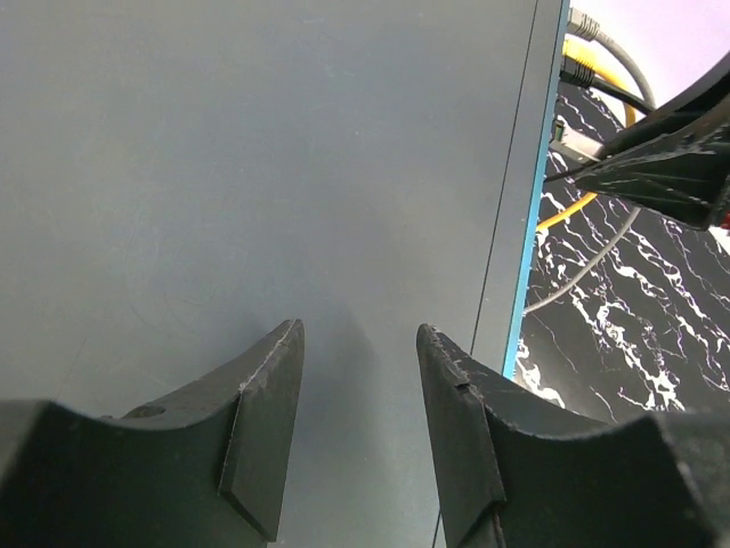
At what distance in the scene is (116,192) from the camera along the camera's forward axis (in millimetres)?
187

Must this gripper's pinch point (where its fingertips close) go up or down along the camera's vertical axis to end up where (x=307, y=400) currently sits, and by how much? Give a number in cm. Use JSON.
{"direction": "down", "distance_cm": 2.9}

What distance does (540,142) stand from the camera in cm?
23.5

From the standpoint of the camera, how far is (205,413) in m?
0.07

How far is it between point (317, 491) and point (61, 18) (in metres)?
0.24

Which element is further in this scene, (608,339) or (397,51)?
(608,339)

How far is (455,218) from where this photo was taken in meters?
0.21

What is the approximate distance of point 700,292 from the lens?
2.066 feet

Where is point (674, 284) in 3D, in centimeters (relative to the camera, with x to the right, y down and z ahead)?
(43.8, 0.9, 62.5)

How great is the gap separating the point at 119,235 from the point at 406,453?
0.15 meters

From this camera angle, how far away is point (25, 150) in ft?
0.61

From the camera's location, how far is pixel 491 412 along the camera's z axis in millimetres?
76

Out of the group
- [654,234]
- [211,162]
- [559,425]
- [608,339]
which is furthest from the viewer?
[654,234]

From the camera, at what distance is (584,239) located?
61.9cm

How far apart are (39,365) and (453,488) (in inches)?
6.11

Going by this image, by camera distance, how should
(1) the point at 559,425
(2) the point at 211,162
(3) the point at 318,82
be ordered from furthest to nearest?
(3) the point at 318,82, (2) the point at 211,162, (1) the point at 559,425

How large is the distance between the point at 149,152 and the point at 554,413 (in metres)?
0.19

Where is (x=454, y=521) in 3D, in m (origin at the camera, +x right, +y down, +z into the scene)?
(0.019, 0.053, 0.095)

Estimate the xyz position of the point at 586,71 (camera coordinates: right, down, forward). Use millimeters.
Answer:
(138, -130, 276)

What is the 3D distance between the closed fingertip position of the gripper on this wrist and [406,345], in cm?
4.5

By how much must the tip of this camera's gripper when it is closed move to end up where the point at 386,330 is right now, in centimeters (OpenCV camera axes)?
(1.0, 0.3, 4.0)

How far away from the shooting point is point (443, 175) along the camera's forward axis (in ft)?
0.72

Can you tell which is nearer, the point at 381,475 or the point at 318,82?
the point at 381,475

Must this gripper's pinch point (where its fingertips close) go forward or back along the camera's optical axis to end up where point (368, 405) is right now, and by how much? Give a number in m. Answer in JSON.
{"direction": "forward", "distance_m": 0.030}

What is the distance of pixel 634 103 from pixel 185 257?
0.949 feet

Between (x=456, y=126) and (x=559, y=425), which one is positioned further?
(x=456, y=126)

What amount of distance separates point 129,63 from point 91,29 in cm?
2.5
